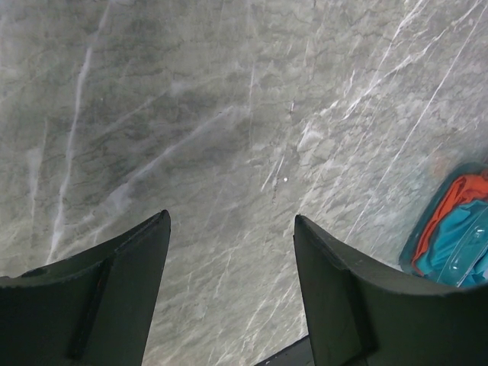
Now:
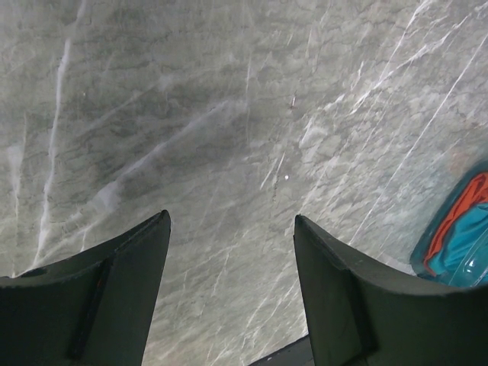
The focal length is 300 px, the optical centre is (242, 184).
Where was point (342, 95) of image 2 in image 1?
[336, 101]
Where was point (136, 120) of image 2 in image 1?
[149, 124]
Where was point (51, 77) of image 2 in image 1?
[72, 83]
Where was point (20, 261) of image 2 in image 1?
[33, 263]
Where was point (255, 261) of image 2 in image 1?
[256, 262]
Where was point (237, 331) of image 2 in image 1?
[237, 334]
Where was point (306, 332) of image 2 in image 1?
[304, 334]
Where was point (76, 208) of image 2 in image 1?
[89, 210]
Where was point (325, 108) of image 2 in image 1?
[321, 113]
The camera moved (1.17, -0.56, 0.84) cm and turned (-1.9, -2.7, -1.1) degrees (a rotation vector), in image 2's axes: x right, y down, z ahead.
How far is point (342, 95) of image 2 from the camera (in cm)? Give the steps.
In image 1: (336, 101)
Lens distortion: small
With the camera's turn undone = (336, 101) rotated by (1.9, 2.7, 1.1) degrees = (355, 91)
Shift in x = 355 - 342 = 13 px
Pixels from centre = 355 - 242 = 113 px
Depth = (focal length * move right - pixels from centre * move ahead) / shift = (300 * 1.17 - 113 * 0.84) / 13 = (351 - 94.92) / 13 = 256.08 / 13 = 19.7 cm
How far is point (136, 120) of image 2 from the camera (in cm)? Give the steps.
In image 1: (149, 124)
Lens distortion: small
With the camera's turn undone = (149, 124) rotated by (1.9, 2.7, 1.1) degrees = (165, 113)
Shift in x = 165 - 136 = 29 px
Pixels from centre = 165 - 242 = -77 px
Depth = (focal length * move right - pixels from centre * move ahead) / shift = (300 * 1.17 - (-77) * 0.84) / 29 = (351 - (-64.68)) / 29 = 415.68 / 29 = 14.3 cm
